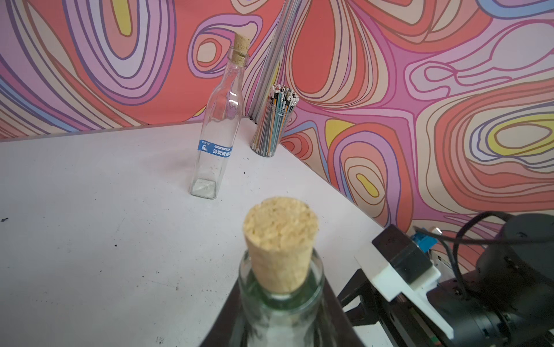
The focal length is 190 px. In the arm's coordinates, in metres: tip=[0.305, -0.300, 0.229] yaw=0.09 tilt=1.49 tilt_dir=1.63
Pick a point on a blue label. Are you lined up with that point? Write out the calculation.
Blue label: at (216, 149)
Going straight down, the gripper lands: below the image
Error right in the image: about -0.075 m
Error up in the image: about 0.240 m
Image right, in the arm's axes = (cos(yaw), sin(yaw)) = (cos(0.09), sin(0.09)) = (0.996, 0.090)
Image up, in the arm's axes = (-sin(yaw), cos(yaw)) = (-0.090, 0.996)
Move = error right * image right + error up * image up = -0.075 * (0.996, 0.090) + 0.240 * (-0.090, 0.996) = (-0.096, 0.232) m
Target = tip + move = (0.305, -0.300) + (-0.096, 0.232) = (0.209, -0.068) m
Distance to move = sqrt((-0.096)^2 + 0.232^2) = 0.251 m
Lined up (within 0.02 m)? 0.251 >= 0.02, so no
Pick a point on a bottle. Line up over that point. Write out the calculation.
Bottle: at (224, 112)
Going straight down, the gripper lands: below the image
Error right in the image: about -0.080 m
Error up in the image: about 0.242 m
Image right, in the arm's axes = (cos(yaw), sin(yaw)) = (cos(0.09), sin(0.09)) = (0.996, 0.090)
Image up, in the arm's axes = (-sin(yaw), cos(yaw)) = (-0.090, 0.996)
Move = error right * image right + error up * image up = -0.080 * (0.996, 0.090) + 0.242 * (-0.090, 0.996) = (-0.101, 0.234) m
Target = tip + move = (0.305, -0.300) + (-0.101, 0.234) = (0.204, -0.066) m
Distance to move = sqrt((-0.101)^2 + 0.234^2) = 0.255 m
Already lined up (within 0.02 m)? 0.255 >= 0.02, so no
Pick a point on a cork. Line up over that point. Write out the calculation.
Cork: at (241, 45)
Going straight down, the gripper lands: below the image
Error right in the image: about -0.082 m
Error up in the image: about 0.256 m
Image right, in the arm's axes = (cos(yaw), sin(yaw)) = (cos(0.09), sin(0.09)) = (0.996, 0.090)
Image up, in the arm's axes = (-sin(yaw), cos(yaw)) = (-0.090, 0.996)
Move = error right * image right + error up * image up = -0.082 * (0.996, 0.090) + 0.256 * (-0.090, 0.996) = (-0.105, 0.248) m
Target = tip + move = (0.305, -0.300) + (-0.105, 0.248) = (0.200, -0.052) m
Distance to move = sqrt((-0.105)^2 + 0.248^2) = 0.269 m
Already lined up (within 0.02 m)? 0.269 >= 0.02, so no
